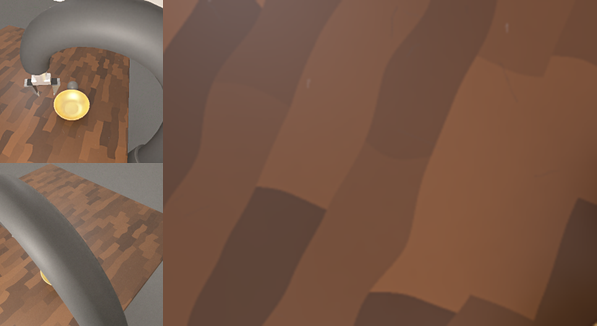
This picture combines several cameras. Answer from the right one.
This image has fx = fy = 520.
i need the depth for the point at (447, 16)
21.2 centimeters

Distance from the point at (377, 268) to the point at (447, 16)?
10.8 centimeters

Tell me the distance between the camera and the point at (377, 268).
19.9 centimeters

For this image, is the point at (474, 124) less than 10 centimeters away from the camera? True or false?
false

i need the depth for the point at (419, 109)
20.7 centimeters

